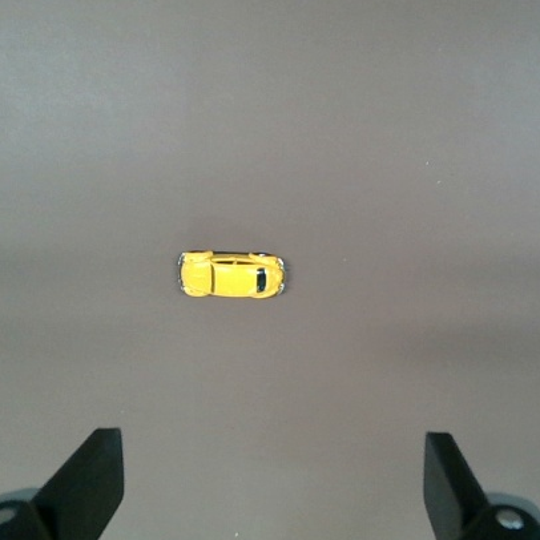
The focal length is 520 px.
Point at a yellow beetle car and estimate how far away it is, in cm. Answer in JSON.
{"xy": [236, 274], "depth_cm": 51.8}
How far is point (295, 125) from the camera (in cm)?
52.1
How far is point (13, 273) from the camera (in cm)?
55.3
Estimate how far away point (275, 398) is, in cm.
58.1
